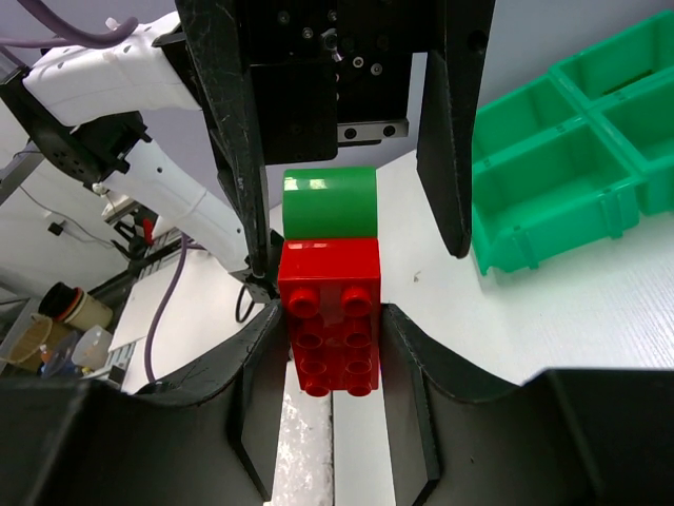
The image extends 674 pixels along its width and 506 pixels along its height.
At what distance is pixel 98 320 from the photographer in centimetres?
274.4

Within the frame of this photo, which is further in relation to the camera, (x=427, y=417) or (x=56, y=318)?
(x=56, y=318)

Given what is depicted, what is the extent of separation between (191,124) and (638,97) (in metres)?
0.658

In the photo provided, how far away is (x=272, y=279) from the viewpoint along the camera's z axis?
545mm

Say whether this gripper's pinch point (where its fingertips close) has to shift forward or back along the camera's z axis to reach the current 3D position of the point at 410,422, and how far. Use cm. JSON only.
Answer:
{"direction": "back", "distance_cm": 6.7}

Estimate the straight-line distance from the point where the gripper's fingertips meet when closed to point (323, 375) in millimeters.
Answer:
25

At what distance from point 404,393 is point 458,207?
89 millimetres

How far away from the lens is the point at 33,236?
269.2 centimetres

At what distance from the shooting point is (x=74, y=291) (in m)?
2.751

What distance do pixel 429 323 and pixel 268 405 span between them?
43.7 cm

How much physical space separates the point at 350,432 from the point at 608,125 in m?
0.441

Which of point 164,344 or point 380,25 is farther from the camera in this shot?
point 164,344

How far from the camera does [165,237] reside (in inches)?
44.84

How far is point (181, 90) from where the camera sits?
30.6 cm

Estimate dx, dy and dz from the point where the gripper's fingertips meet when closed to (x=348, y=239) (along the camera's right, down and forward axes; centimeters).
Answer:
(0.5, -2.5, -1.0)

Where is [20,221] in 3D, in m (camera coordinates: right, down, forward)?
(-1.991, -0.187, 2.610)

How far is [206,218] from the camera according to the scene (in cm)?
50.5

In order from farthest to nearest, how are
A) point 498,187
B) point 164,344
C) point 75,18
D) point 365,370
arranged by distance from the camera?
1. point 164,344
2. point 75,18
3. point 498,187
4. point 365,370

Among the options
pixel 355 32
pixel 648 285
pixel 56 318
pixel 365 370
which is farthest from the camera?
pixel 56 318

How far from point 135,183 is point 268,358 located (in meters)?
0.416

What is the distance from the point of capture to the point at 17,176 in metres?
0.823

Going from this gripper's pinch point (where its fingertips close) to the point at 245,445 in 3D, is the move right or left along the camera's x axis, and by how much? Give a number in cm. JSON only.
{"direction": "left", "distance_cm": 1.7}

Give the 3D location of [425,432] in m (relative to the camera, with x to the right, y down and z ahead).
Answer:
(0.015, 0.030, 0.069)

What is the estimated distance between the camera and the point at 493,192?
529mm

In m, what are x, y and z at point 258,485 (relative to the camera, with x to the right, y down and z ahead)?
(-0.017, 0.052, 0.091)

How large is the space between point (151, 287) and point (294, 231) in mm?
973

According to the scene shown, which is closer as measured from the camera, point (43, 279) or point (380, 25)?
point (380, 25)
